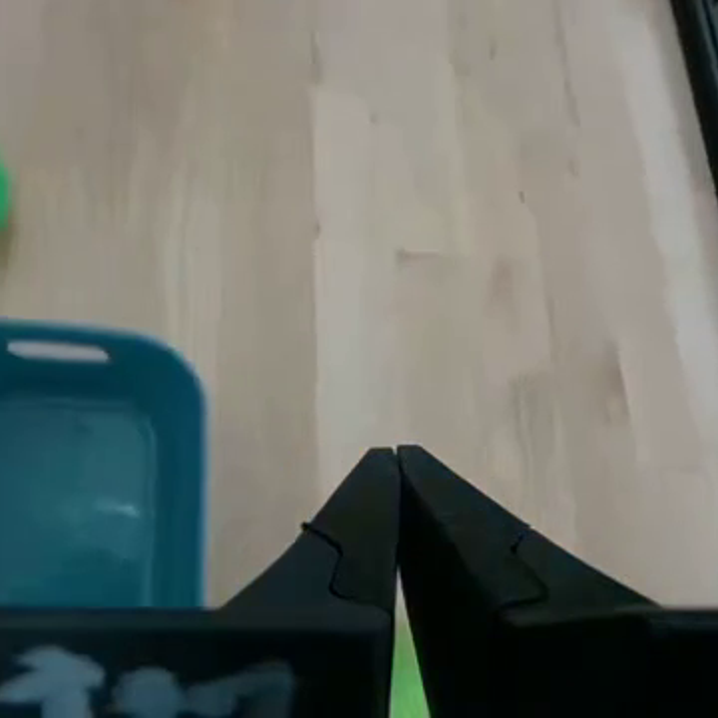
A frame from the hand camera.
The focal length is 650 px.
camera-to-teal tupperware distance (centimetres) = 25
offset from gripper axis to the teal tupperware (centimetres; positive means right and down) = (-12, 9)
